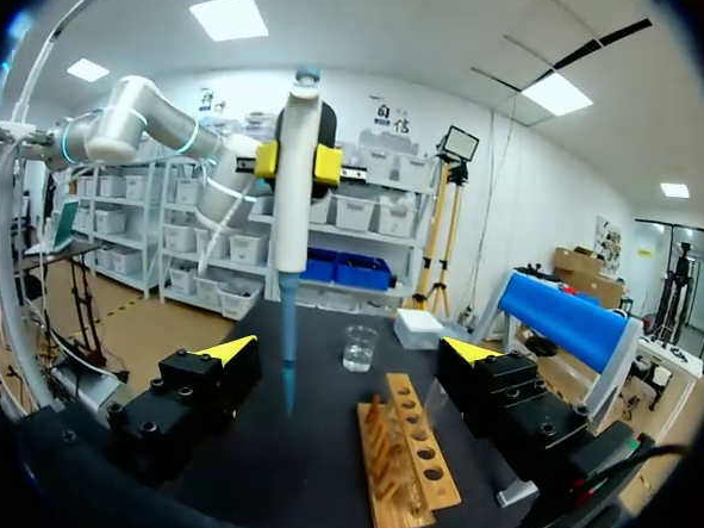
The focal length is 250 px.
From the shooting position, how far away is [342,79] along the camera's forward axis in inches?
82.70

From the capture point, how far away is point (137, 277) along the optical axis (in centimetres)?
199.7

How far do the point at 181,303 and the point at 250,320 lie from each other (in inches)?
79.61

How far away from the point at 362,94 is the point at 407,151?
2.532 feet

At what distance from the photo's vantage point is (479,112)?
222.2cm

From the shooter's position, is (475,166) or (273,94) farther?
(475,166)

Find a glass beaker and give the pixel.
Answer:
[360,346]

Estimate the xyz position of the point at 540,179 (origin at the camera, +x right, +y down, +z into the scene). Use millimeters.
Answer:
(2405, -1042, 2403)

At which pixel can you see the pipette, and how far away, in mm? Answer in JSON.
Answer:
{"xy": [293, 200], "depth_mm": 153}

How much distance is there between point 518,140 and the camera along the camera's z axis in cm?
230.0

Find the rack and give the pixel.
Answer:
[406,458]

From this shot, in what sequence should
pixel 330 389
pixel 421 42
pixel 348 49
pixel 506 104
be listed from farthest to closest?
1. pixel 506 104
2. pixel 348 49
3. pixel 421 42
4. pixel 330 389

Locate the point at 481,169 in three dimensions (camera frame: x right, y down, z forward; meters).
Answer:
(1.427, -1.015, 2.352)

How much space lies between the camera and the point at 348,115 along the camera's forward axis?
7.176 ft

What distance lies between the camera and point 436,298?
2127 millimetres

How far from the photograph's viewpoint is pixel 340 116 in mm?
2186

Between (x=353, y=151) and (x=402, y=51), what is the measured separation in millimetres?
1143

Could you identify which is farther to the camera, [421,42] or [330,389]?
[421,42]

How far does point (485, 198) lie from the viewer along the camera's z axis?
7.915ft

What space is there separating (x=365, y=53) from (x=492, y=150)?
5.677 ft
